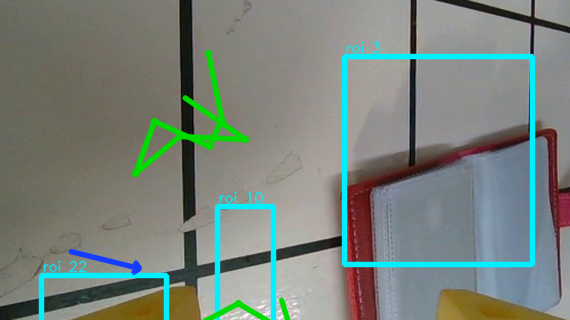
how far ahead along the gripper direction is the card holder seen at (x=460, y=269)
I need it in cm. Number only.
8.6
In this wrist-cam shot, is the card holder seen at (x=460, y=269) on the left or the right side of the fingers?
right
